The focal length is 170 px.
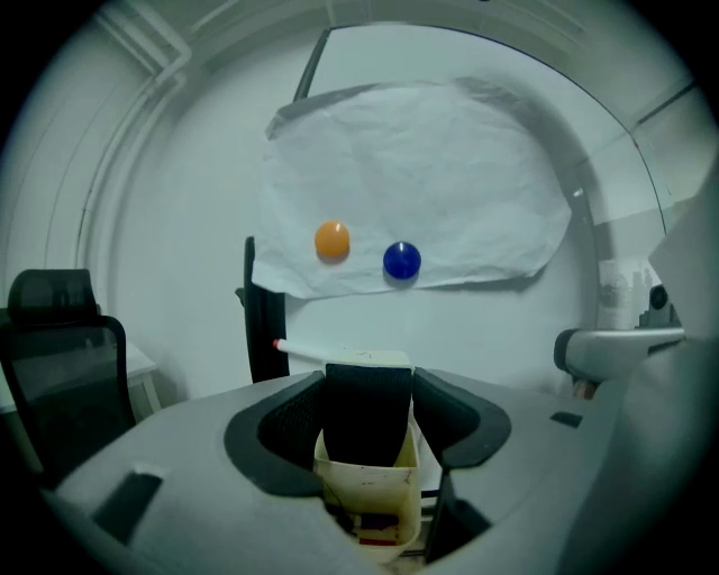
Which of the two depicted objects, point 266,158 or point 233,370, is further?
point 233,370

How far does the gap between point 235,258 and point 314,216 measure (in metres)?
0.108

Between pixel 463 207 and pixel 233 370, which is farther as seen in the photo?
pixel 233 370

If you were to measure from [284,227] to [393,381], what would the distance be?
14.1 centimetres

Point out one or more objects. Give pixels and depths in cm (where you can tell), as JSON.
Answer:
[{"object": "black block eraser", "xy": [367, 425]}, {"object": "cream plastic whiteboard box", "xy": [367, 499]}, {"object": "paper", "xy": [449, 169], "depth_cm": 11.5}]

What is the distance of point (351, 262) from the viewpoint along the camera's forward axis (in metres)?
0.134

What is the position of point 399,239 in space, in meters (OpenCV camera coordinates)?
(0.027, -0.037, 0.129)

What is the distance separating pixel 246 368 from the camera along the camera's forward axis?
0.164m

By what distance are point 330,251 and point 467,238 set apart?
10.9 cm

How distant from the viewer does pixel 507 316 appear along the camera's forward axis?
12.4 cm

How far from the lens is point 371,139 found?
12.2 centimetres

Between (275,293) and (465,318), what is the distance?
164 millimetres

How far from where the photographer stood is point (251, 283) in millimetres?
136

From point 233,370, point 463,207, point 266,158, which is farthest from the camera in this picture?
point 233,370

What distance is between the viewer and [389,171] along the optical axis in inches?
4.87

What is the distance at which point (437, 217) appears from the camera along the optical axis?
0.402 ft

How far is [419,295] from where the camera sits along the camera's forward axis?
0.131 meters

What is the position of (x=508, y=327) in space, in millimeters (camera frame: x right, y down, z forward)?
(129, 36, 124)
